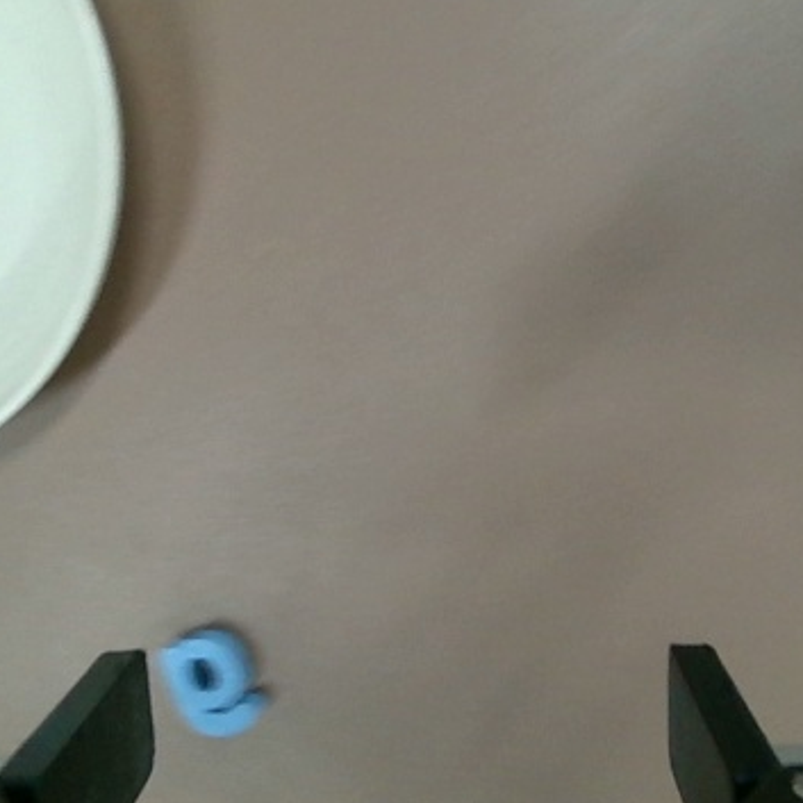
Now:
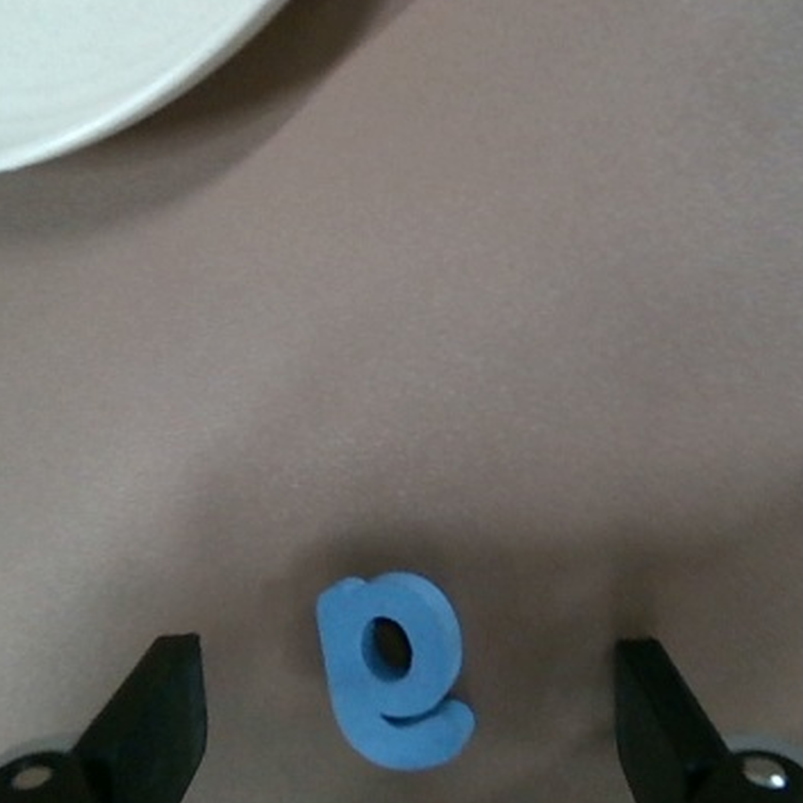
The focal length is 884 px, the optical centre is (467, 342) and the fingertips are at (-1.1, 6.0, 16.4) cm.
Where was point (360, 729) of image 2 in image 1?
[196, 718]
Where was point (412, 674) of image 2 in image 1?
[220, 685]
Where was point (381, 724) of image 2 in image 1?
[208, 714]
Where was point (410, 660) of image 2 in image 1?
[221, 676]
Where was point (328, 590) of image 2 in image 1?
[164, 649]
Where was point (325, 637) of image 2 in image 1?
[167, 673]
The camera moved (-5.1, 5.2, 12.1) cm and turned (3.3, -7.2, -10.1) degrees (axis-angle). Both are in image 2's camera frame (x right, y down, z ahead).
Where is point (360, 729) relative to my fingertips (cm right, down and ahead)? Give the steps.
Match in image 1: (196, 718)
Lens distortion: small
Corrected for the turn = (196, 718) rotated by (-3.3, 7.2, 10.1) degrees = (243, 721)
Shift in x = 243 - 360 = -117 px
Pixels from centre = 243 - 467 = -224 px
Depth = (focal length × move right - pixels from centre × move ahead) / shift = (884 × (-5.1) - (-224) × 12.1) / (-117) = (-4508.4 - (-2710.4)) / (-117) = -1798 / (-117) = 15.4 cm
Right of the camera = (x - centre x) × depth / focal length = (360 - 467) × 15.4 / 884 = -1.9 cm
Down from the camera = (y - centre y) × depth / focal length = (729 - 342) × 15.4 / 884 = 6.7 cm
From the fingertips = (right, down, depth) - fingertips = (-1.9, 6.7, 15.4) - (-1.1, 6.0, 16.4) = (-0.8, 0.7, -1.0) cm
Between the fingers? yes
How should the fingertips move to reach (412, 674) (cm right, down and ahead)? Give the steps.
Match in image 1: (220, 685)
Lens distortion: small
Corrected for the turn = (220, 685) rotated by (-3.3, 7.2, 10.1) degrees = (272, 694)
Shift in x = 272 - 412 = -140 px
Pixels from centre = 272 - 467 = -195 px
Depth = (focal length × move right - pixels from centre × move ahead) / shift = (884 × (-5.1) - (-195) × 12.1) / (-140) = (-4508.4 - (-2359.5)) / (-140) = -2148.9 / (-140) = 15.3 cm
Right of the camera = (x - centre x) × depth / focal length = (412 - 467) × 15.3 / 884 = -1.0 cm
Down from the camera = (y - centre y) × depth / focal length = (674 - 342) × 15.3 / 884 = 5.7 cm
From the fingertips = (right, down, depth) - fingertips = (-1.0, 5.7, 15.3) - (-1.1, 6.0, 16.4) = (0.1, -0.3, -1.1) cm
Between the fingers? yes
